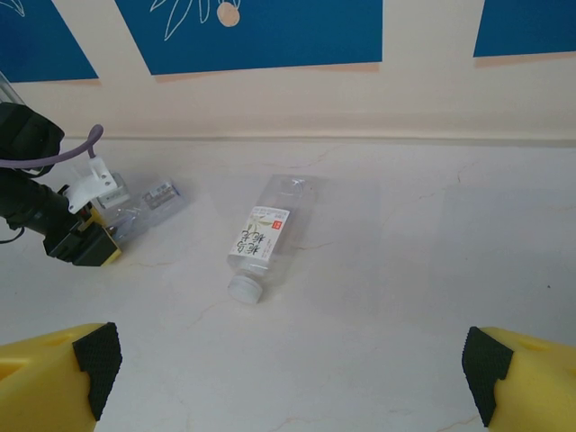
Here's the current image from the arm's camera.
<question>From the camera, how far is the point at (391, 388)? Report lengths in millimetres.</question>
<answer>~354 millimetres.</answer>
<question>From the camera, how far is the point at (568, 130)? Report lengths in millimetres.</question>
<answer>~535 millimetres.</answer>
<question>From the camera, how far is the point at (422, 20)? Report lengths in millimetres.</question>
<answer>~471 millimetres.</answer>
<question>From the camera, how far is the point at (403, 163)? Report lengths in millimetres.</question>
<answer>~559 millimetres.</answer>
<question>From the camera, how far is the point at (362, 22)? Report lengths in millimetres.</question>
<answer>~493 millimetres.</answer>
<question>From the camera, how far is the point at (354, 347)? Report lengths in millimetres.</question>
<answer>~387 millimetres.</answer>
